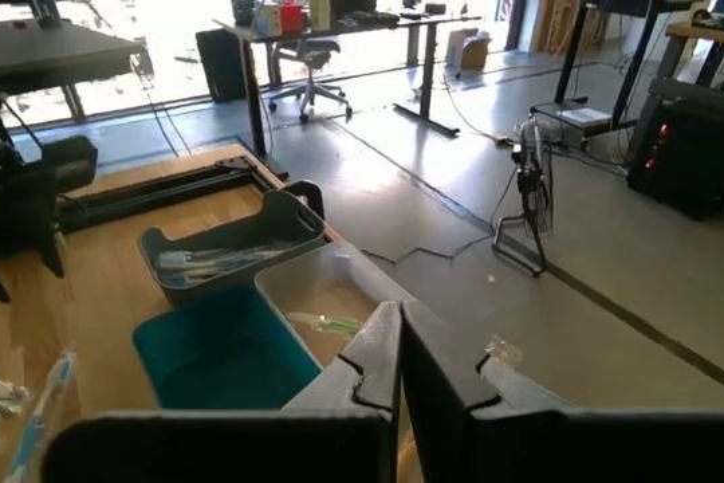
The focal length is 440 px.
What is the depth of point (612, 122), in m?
3.042
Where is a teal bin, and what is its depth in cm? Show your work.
Position in the image: (225, 356)
Opposite edges: (155, 390), (291, 330)
Span in pixels = √((291 − 155)² + (390 − 330)²) = 149 px
Real span ≈ 15.2 cm
Distance from the camera = focal length × real span / span in pixels = 440 × 15.2 / 149 = 44.9 cm
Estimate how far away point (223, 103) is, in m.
3.669
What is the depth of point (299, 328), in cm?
49.5
